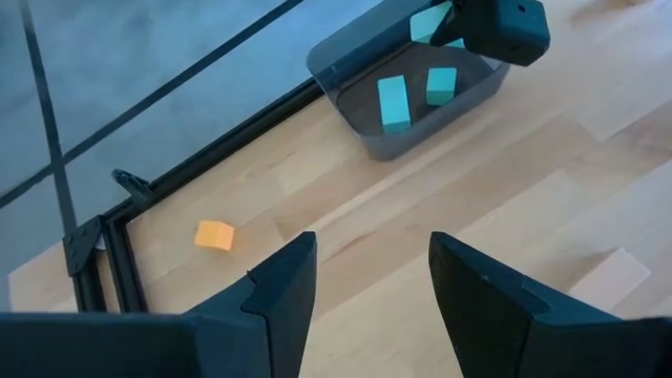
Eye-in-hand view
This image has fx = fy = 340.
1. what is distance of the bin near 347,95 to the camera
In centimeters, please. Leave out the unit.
44.1
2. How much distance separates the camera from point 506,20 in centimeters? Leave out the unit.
22.4
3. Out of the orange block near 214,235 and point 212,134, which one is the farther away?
point 212,134
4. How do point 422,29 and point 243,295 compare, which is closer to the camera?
point 243,295
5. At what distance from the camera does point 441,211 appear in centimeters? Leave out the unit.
36.4
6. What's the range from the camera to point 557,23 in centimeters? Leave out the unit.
40.3
